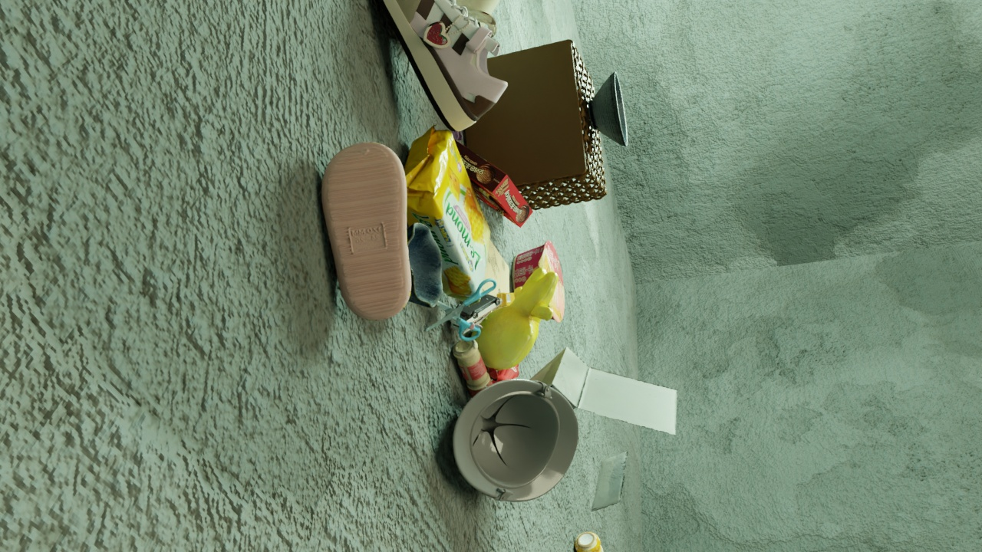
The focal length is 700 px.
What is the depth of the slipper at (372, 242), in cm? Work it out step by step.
Edge pixels: (361, 142), (371, 320)
Real span across the view ≈ 20.0 cm
Span in the image = √((371 - 361)² + (320 - 142)²) = 178 px
Depth = focal length × real span / span in the image = 700 × 20.0 / 178 = 78.7 cm
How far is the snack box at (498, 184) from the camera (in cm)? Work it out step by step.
Edge pixels: (457, 141), (521, 226)
Real span across the view ≈ 17.4 cm
Span in the image = √((521 - 457)² + (226 - 141)²) = 106 px
Depth = focal length × real span / span in the image = 700 × 17.4 / 106 = 114.9 cm
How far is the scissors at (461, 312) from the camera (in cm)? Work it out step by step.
Edge pixels: (429, 329), (485, 279)
Real span across the view ≈ 11.0 cm
Span in the image = √((485 - 429)² + (329 - 279)²) = 75 px
Depth = focal length × real span / span in the image = 700 × 11.0 / 75 = 102.7 cm
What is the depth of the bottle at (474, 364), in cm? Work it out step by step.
Edge pixels: (460, 340), (482, 390)
Real span across the view ≈ 8.5 cm
Span in the image = √((482 - 460)² + (390 - 340)²) = 55 px
Depth = focal length × real span / span in the image = 700 × 8.5 / 55 = 108.2 cm
